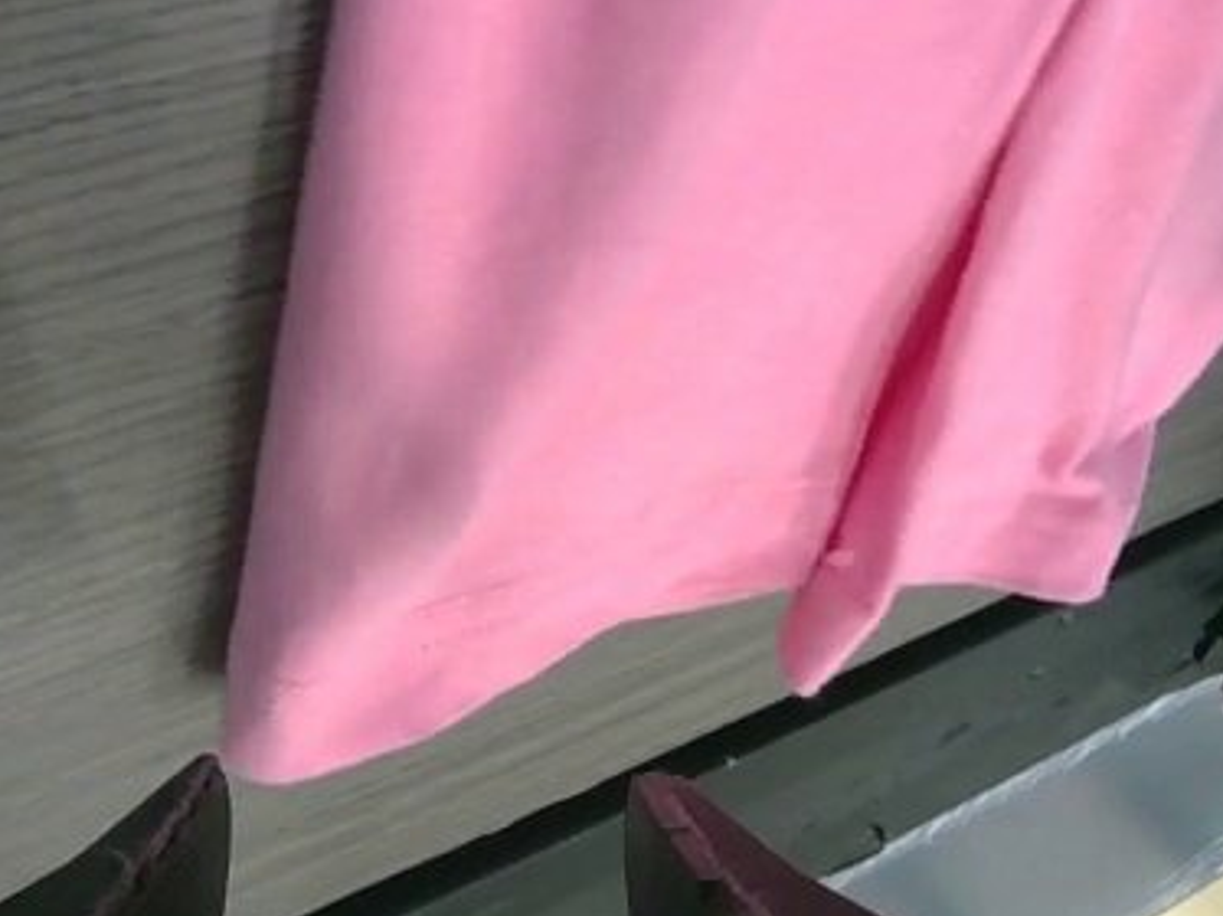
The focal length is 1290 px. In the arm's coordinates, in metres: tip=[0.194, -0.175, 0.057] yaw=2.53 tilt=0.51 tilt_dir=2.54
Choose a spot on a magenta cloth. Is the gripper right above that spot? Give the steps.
Magenta cloth: at (792, 201)
Spot straight below the gripper: (309, 590)
Gap right in the image ≈ 0.079 m
Gap up in the image ≈ 0.030 m
Image right, in the arm's axes = (cos(yaw), sin(yaw)) = (cos(2.53), sin(2.53)) = (-0.819, 0.574)
Image up, in the arm's axes = (-sin(yaw), cos(yaw)) = (-0.574, -0.819)
Move = gap right · image right + gap up · image up = 0.079 · (-0.819, 0.574) + 0.030 · (-0.574, -0.819) = (-0.082, 0.021) m
New position = tip + move = (0.194, -0.175) + (-0.082, 0.021) = (0.112, -0.154) m
Length of the move = √((-0.082)² + 0.021²) = 0.085 m
Lined up (within 0.02 m)? 0.085 ≥ 0.02, so no
